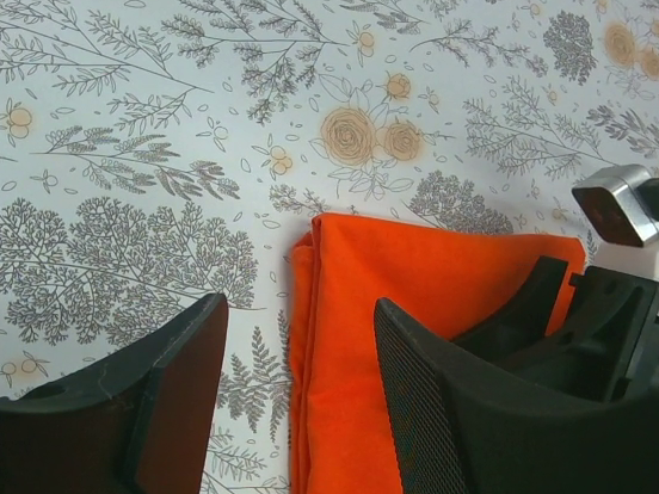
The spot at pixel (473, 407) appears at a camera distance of 0.07 m.
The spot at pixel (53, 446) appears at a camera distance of 0.05 m.
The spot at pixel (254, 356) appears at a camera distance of 0.27 m.
